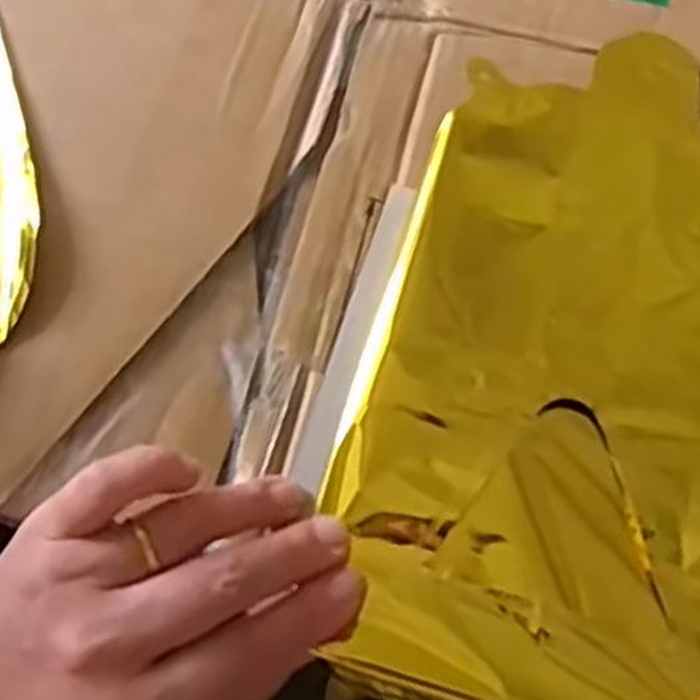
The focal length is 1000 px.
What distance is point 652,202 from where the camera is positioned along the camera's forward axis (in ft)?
1.248

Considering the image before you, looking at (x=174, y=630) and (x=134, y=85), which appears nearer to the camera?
(x=174, y=630)

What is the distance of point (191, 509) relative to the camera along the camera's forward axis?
31.0cm

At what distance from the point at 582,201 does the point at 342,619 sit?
0.569 feet

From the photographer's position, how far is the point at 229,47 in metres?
0.407

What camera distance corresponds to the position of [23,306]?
0.355 m

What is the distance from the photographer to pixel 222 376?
36.0 cm

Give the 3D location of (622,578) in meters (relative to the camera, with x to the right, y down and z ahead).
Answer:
(0.085, 0.070, 0.339)

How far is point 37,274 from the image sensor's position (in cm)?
36.0

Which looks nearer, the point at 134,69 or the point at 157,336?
the point at 157,336

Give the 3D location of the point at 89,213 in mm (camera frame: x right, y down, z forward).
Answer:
(-100, -52, 373)

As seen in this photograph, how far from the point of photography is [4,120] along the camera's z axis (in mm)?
383

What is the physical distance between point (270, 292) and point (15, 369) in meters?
0.096

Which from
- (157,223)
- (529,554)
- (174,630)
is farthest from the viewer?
(157,223)

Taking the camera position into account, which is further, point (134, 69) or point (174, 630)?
point (134, 69)

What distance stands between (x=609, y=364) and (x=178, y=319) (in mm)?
152

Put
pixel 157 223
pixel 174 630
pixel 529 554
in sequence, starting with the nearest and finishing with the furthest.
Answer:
pixel 174 630, pixel 529 554, pixel 157 223

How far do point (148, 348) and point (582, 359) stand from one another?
0.152m

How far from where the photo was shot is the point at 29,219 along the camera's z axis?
364 mm

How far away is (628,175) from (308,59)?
0.136 meters

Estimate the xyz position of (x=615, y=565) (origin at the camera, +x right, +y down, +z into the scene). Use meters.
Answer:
(0.083, 0.066, 0.340)

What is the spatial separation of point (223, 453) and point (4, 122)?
159 mm

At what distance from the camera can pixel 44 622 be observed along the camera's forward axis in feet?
0.957
